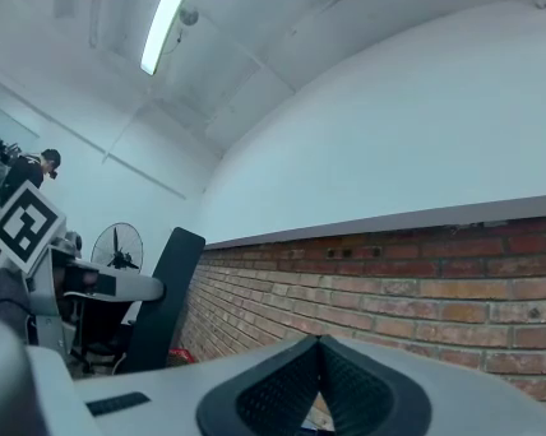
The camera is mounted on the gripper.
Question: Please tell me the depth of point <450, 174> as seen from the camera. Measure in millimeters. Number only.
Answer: 350

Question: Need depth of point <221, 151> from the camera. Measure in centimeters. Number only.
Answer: 321.4

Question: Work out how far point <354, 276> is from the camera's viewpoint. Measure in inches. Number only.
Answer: 23.2

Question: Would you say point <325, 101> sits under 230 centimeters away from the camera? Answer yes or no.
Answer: yes

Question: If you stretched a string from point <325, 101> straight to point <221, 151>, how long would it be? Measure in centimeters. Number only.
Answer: 237.8

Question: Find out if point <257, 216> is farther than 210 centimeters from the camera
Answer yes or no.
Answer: no

